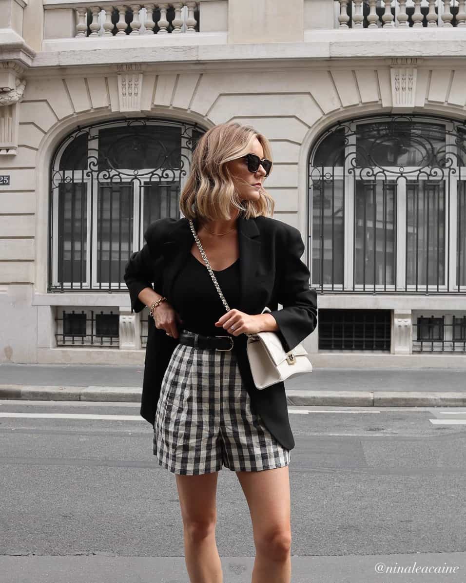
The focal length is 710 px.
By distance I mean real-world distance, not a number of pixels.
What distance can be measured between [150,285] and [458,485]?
3270 mm

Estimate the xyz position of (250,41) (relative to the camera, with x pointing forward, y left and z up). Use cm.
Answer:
(1169, -28, 409)

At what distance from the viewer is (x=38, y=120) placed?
39.9 ft

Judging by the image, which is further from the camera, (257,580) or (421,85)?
(421,85)

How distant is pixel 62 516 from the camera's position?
13.9 feet

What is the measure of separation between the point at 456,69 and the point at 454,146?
1231 mm

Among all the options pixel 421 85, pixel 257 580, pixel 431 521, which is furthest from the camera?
pixel 421 85

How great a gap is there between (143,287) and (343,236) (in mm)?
9810

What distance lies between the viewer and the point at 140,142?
40.6 ft

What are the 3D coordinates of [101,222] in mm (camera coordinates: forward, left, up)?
(12430, 2301, 1204)

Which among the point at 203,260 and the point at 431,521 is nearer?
the point at 203,260

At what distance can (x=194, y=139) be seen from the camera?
12297 millimetres

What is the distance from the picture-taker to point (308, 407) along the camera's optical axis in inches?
336

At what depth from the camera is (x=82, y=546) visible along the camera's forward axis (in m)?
3.75

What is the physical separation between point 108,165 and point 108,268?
1.78 m

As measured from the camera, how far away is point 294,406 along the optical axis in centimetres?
866

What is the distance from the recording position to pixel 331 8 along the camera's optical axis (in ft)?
38.7

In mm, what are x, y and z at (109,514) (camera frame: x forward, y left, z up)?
(4281, 743, -1338)

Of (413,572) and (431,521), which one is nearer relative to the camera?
(413,572)

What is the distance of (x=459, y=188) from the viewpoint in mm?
11906

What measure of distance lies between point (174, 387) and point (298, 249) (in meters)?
0.63

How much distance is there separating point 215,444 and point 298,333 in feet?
1.52

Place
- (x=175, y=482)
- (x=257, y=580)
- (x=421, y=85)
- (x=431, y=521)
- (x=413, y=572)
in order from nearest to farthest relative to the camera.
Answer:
1. (x=257, y=580)
2. (x=413, y=572)
3. (x=431, y=521)
4. (x=175, y=482)
5. (x=421, y=85)
